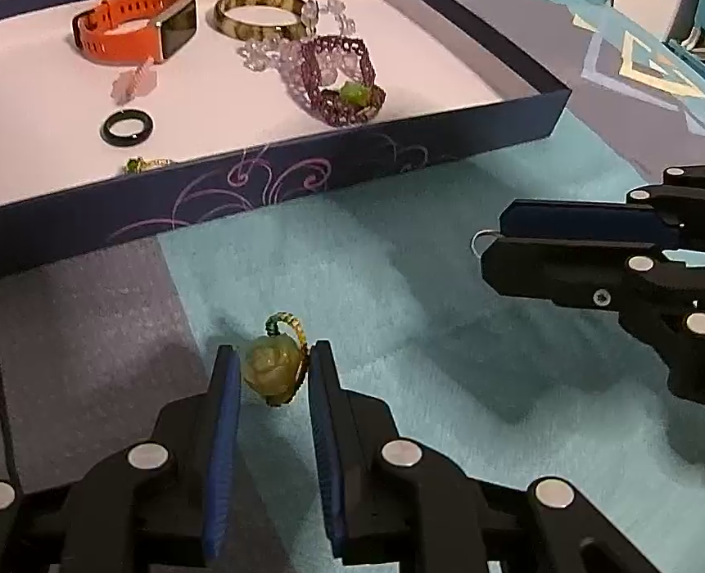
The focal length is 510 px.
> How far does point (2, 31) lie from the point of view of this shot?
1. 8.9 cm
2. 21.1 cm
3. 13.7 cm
2.
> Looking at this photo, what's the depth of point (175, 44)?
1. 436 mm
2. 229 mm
2.
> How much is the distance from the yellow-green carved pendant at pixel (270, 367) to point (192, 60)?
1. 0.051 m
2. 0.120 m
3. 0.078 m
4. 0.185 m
4.
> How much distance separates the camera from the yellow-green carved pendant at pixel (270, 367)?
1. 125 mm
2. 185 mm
1.
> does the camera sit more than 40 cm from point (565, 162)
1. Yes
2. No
2.
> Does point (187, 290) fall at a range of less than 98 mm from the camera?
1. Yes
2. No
2.
